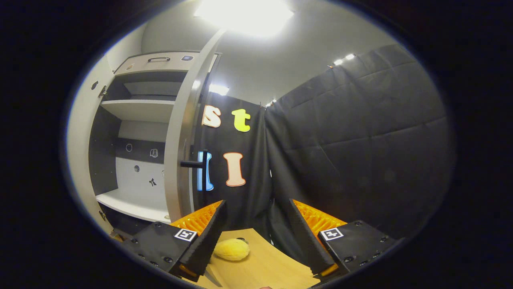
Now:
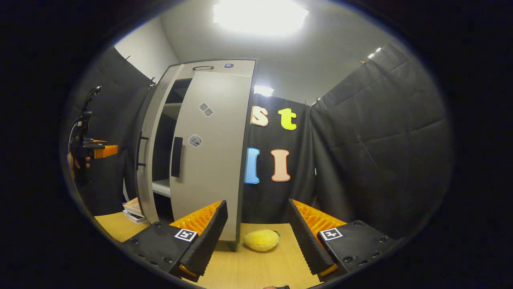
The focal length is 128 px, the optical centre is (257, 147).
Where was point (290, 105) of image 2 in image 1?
[244, 106]
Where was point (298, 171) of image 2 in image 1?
[253, 175]
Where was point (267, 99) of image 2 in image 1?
[221, 99]
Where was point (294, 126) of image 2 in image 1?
[247, 127]
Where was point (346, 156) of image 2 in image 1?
[304, 159]
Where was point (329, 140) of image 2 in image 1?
[284, 142]
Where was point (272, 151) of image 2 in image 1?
[225, 155]
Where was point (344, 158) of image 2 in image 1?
[302, 161]
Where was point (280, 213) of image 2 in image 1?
[242, 219]
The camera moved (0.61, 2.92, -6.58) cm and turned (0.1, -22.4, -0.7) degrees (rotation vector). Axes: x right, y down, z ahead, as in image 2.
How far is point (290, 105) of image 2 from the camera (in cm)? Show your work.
Same point in image 1: (244, 106)
Lens distortion: too large to triangulate
Estimated depth ≈ 121.3 cm
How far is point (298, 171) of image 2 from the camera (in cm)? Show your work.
Same point in image 1: (253, 175)
Lens distortion: small
With the camera's turn undone = (253, 175) rotated by (-0.1, 22.4, 0.7) degrees = (305, 177)
Disparity in x = 305 − 298 = 7 px, too small to triangulate
Estimated depth ≈ 104.0 cm
